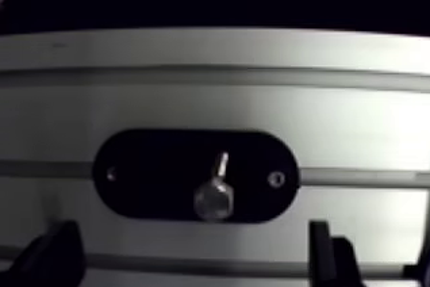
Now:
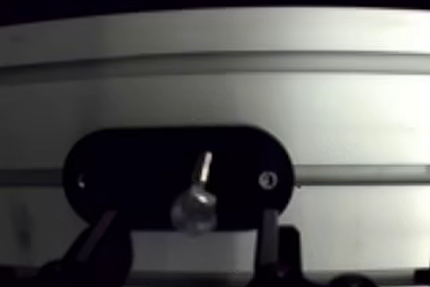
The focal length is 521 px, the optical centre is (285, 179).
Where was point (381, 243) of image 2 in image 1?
[374, 239]
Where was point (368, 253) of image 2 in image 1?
[362, 248]
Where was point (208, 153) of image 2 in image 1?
[225, 154]
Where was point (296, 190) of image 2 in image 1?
[301, 189]
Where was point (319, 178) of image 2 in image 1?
[321, 179]
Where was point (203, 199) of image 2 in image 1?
[223, 190]
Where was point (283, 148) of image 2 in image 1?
[290, 152]
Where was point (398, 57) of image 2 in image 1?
[394, 76]
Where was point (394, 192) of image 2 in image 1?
[386, 195]
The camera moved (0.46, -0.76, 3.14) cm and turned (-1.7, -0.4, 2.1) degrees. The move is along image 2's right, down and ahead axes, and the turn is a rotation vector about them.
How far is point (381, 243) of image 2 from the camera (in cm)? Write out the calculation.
Same point in image 1: (374, 239)
Lens distortion: small
Without the rotation = (374, 239) rotated by (1.7, 0.4, -2.1) degrees = (379, 220)
Parallax in y = 220 − 243 = -23 px
Pixels from centre = 220 − 179 = 41 px
Depth = (focal length × move down − pixels from centre × move ahead) ÷ parallax = (521 × (-0.76) − 41 × 3.14) ÷ (-23) = (-395.96 − 128.74) ÷ (-23) = -524.7 ÷ (-23) = 22.8 cm
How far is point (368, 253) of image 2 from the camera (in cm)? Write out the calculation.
Same point in image 1: (362, 248)
Lens distortion: small
Without the rotation = (362, 248) rotated by (1.7, 0.4, -2.1) degrees = (368, 229)
Parallax in y = 229 − 253 = -24 px
Pixels from centre = 229 − 179 = 50 px
Depth = (focal length × move down − pixels from centre × move ahead) ÷ parallax = (521 × (-0.76) − 50 × 3.14) ÷ (-24) = (-395.96 − 157) ÷ (-24) = -552.96 ÷ (-24) = 23.0 cm
